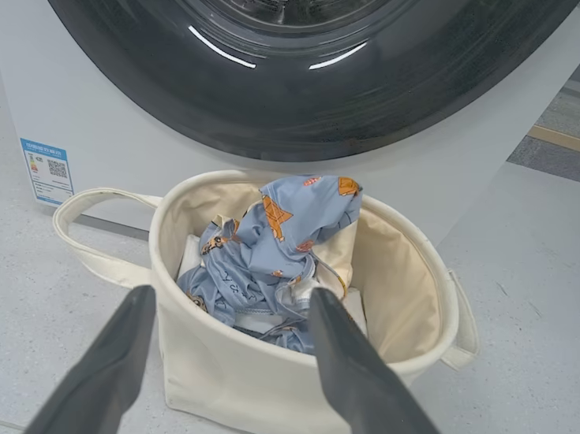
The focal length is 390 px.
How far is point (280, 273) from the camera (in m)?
0.39
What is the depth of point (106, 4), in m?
0.36
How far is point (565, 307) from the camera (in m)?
0.74
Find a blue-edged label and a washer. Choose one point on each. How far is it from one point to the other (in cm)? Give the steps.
Blue-edged label: at (46, 171), depth ~ 58.4 cm
Washer: at (112, 130), depth ~ 50.4 cm
Offset across the image ~ 13.3 cm
Depth offset = 58.4 - 50.4 = 8.0 cm
Distance = sqrt(offset across the image**2 + depth offset**2) = sqrt(13.3**2 + 8.0**2) = 15.5 cm
